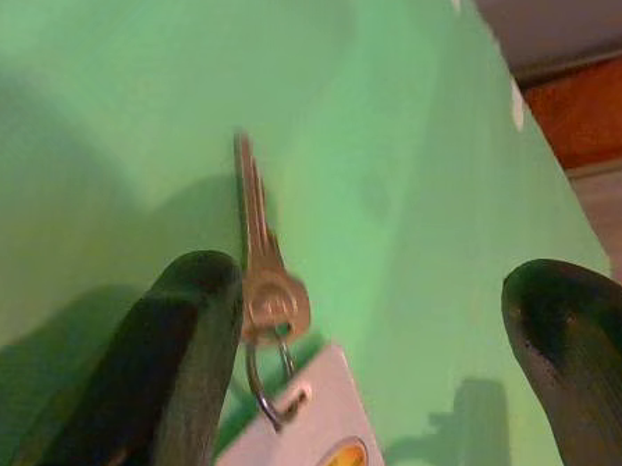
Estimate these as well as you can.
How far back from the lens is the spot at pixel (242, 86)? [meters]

0.131 meters

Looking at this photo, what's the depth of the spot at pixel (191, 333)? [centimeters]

7.7 centimeters

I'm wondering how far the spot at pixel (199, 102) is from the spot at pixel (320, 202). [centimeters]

4.6 centimeters

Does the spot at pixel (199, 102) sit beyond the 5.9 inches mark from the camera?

no

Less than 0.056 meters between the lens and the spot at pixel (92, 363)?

no

